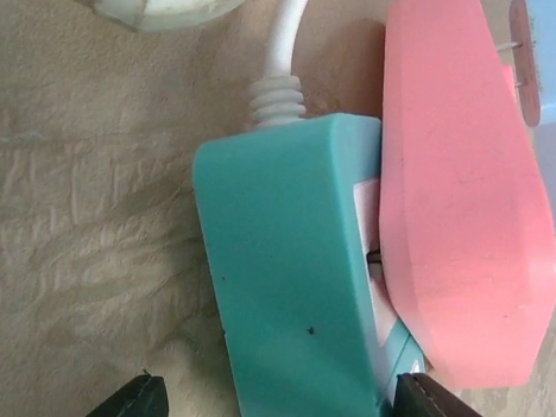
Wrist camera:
Please report the distance between the lens and pixel [379, 113]. Tell me briefly.
17.7cm or so.

Please report the distance between the lens and pixel [525, 160]. Tell me briefly.
9.1cm or so.

Please report the distance between the lens and pixel [506, 223]. Tell me briefly.
8.3cm or so.

Please report the distance between the lens and pixel [441, 156]. Tell me briefly.
9.8cm or so.

Please report the distance between the lens and pixel [138, 165]. Tell me briefly.
10.3cm or so.

